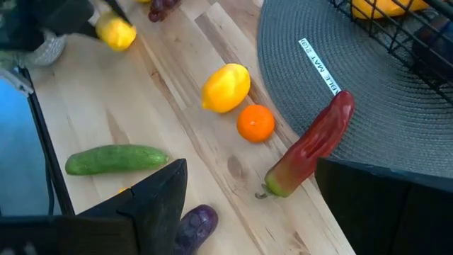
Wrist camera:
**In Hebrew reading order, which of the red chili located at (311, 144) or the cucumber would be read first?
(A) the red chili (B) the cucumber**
A

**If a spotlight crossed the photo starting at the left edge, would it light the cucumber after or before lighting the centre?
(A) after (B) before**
B

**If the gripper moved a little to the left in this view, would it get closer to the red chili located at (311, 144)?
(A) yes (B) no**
B

